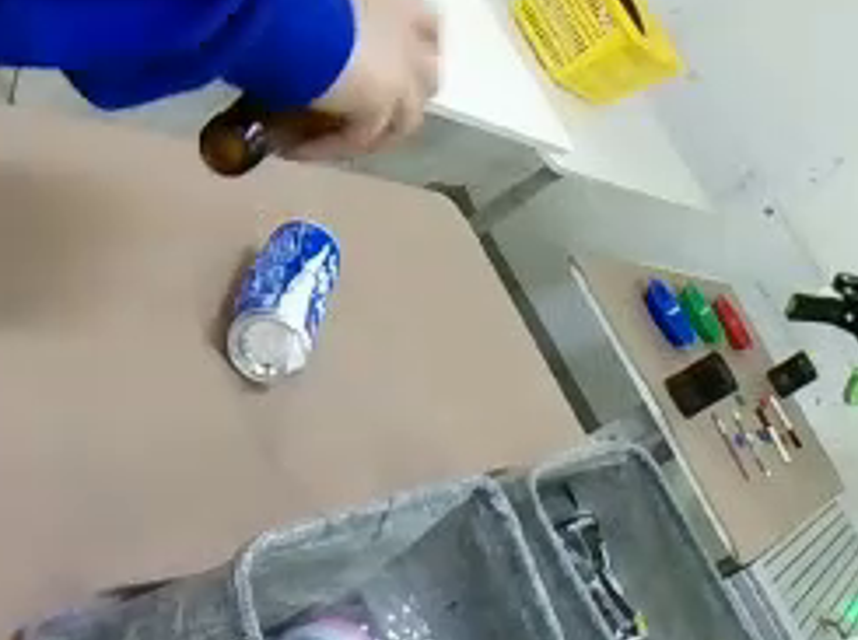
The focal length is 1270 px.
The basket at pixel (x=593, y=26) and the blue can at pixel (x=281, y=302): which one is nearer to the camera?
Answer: blue can
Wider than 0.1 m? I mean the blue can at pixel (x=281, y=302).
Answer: No
